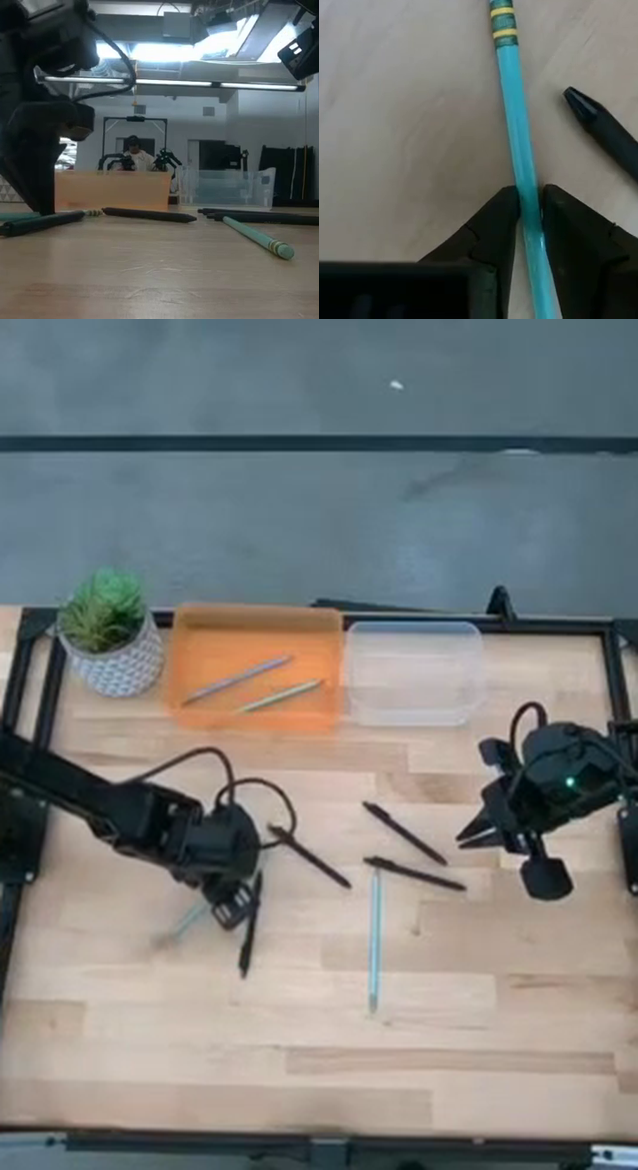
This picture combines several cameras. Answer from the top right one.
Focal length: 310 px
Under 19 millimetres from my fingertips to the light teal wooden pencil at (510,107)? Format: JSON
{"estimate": false}
